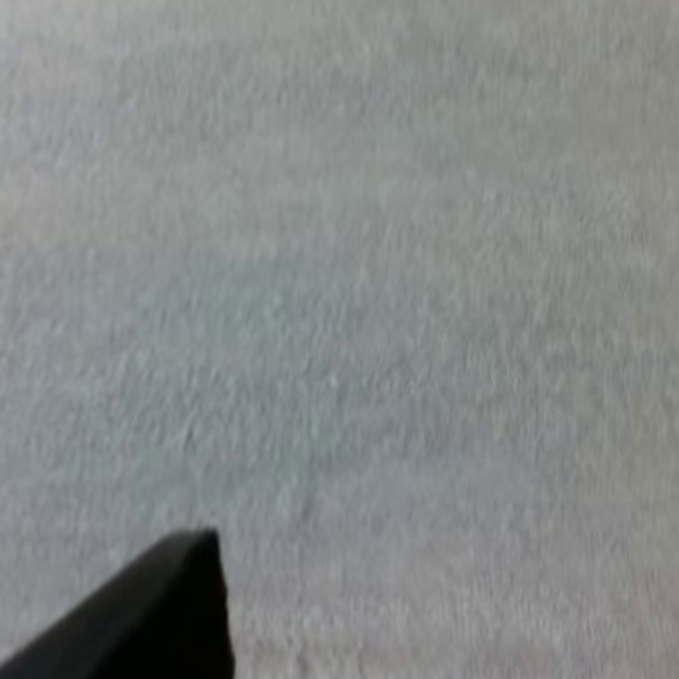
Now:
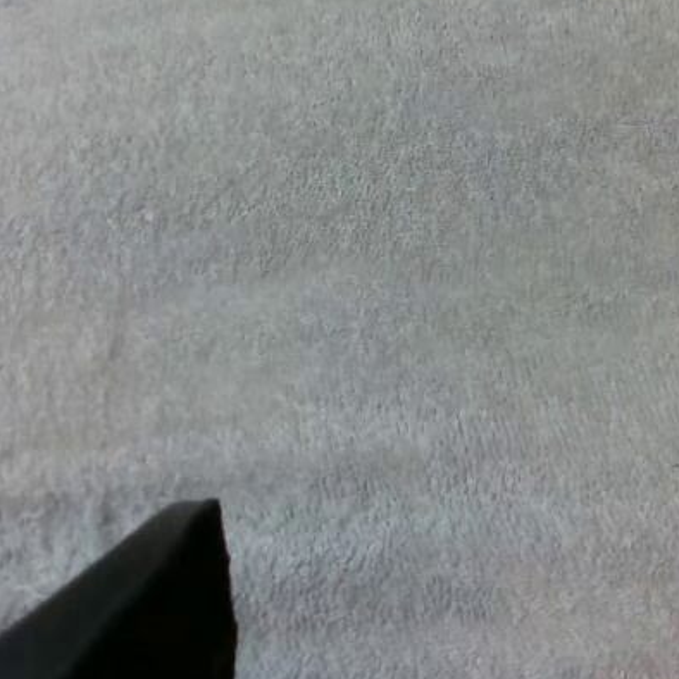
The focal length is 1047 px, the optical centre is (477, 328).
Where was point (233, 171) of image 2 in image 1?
[404, 347]
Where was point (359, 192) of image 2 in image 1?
[511, 383]
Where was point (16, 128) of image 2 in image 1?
[218, 275]
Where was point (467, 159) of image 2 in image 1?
[605, 363]
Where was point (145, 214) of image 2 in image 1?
[330, 380]
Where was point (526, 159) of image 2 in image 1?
[656, 371]
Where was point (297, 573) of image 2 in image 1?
out of view
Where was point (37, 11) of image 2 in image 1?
[231, 150]
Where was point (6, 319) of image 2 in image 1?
[216, 469]
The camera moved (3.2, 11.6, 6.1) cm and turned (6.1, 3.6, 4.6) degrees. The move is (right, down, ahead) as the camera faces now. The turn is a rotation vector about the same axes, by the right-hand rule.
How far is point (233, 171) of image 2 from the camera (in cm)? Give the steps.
Match in image 1: (404, 347)
Lens distortion: small
With the camera's turn undone = (404, 347) rotated by (-6.1, -3.6, -4.6) degrees = (343, 468)
Parallax in y = 468 - 171 = 297 px
Pixels from centre = 468 - 328 = 140 px
Depth = (focal length * move down - pixels from centre * move ahead) / parallax = (1047 * 11.6 - 140 * 6.1) / 297 = (12145.2 - 854) / 297 = 11291.2 / 297 = 38.0 cm
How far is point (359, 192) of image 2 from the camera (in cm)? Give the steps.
Match in image 1: (511, 383)
Lens distortion: small
With the camera's turn undone = (511, 383) rotated by (-6.1, -3.6, -4.6) degrees = (454, 495)
Parallax in y = 495 - 192 = 303 px
Pixels from centre = 495 - 328 = 167 px
Depth = (focal length * move down - pixels from centre * move ahead) / parallax = (1047 * 11.6 - 167 * 6.1) / 303 = (12145.2 - 1018.7) / 303 = 11126.5 / 303 = 36.7 cm
